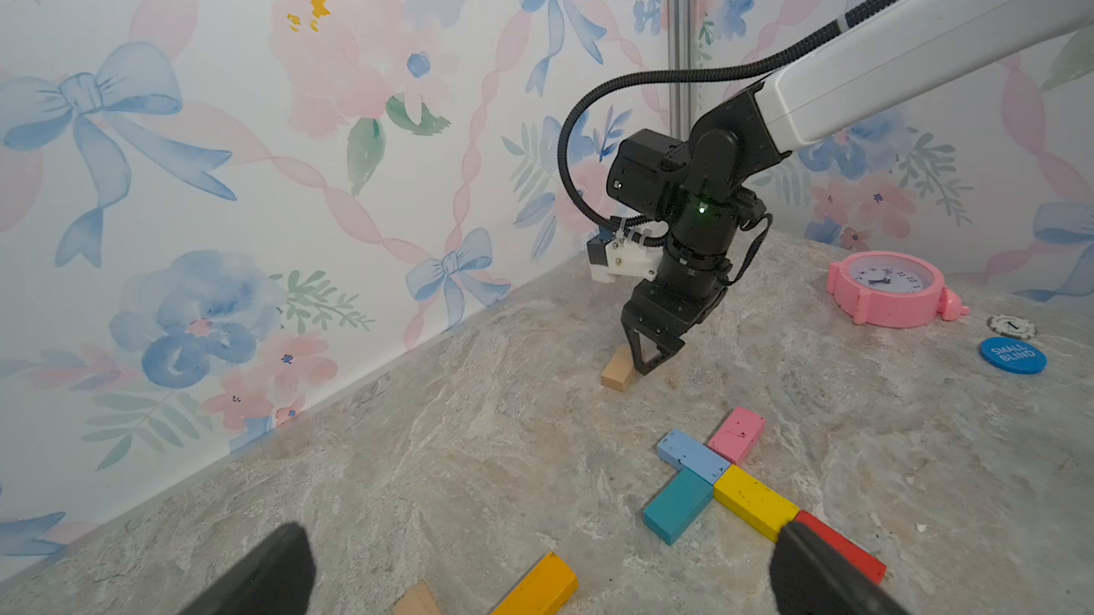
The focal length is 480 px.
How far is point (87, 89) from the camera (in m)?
0.431
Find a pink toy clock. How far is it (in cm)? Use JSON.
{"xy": [887, 288], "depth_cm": 57.5}
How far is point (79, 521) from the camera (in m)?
0.501
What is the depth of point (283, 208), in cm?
55.1
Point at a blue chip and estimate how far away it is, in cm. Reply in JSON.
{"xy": [1016, 357], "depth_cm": 48.4}
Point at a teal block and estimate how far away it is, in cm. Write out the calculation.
Pixel: (686, 494)
Endpoints: (654, 531), (701, 478)
Size in pixels = sqrt((701 - 654)^2 + (531 - 478)^2) = 71 px
Real size: about 6.0 cm
Distance from the camera = focal length * real size / size in pixels = 480 * 6.0 / 71 = 40.6 cm
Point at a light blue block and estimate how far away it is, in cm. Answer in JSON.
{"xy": [681, 449], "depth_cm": 44.7}
